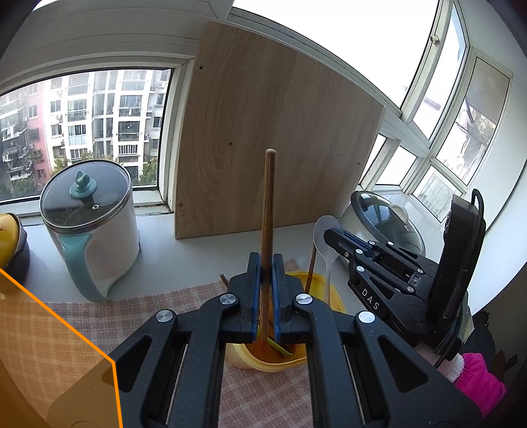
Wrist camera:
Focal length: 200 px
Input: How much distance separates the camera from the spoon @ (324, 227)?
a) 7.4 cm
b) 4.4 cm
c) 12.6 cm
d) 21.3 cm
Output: d) 21.3 cm
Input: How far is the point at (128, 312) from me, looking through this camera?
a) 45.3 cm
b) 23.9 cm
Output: b) 23.9 cm
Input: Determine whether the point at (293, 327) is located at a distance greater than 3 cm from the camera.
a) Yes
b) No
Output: a) Yes
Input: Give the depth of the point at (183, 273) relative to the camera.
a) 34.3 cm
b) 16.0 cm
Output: a) 34.3 cm
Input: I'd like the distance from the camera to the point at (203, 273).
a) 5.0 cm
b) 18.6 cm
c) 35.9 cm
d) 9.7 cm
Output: c) 35.9 cm
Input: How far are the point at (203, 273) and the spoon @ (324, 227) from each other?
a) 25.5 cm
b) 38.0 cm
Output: a) 25.5 cm
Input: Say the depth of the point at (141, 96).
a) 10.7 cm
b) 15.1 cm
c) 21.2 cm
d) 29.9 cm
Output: d) 29.9 cm
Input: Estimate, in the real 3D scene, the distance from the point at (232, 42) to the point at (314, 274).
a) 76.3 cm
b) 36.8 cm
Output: b) 36.8 cm
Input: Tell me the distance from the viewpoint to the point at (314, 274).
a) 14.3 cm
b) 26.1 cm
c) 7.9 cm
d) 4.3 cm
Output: b) 26.1 cm
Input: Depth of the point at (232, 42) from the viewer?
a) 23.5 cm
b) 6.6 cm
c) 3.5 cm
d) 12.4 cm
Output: a) 23.5 cm
